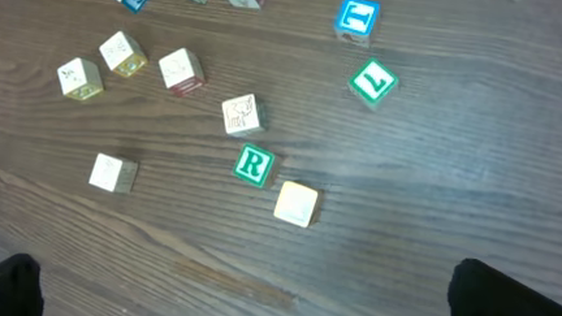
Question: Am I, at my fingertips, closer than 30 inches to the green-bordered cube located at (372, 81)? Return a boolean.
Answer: True

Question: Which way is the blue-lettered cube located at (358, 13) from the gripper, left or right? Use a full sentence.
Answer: Compared with the jaws, the blue-lettered cube located at (358, 13) is off to the right.

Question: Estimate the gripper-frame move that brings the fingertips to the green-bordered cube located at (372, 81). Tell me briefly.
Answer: You'd move 3.7 inches right, 1.5 inches down and 9.9 inches forward.

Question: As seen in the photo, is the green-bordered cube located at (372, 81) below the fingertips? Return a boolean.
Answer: False.

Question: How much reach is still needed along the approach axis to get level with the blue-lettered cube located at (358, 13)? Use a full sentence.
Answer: To be level with the blue-lettered cube located at (358, 13), the gripper must still advance 11.3 inches.

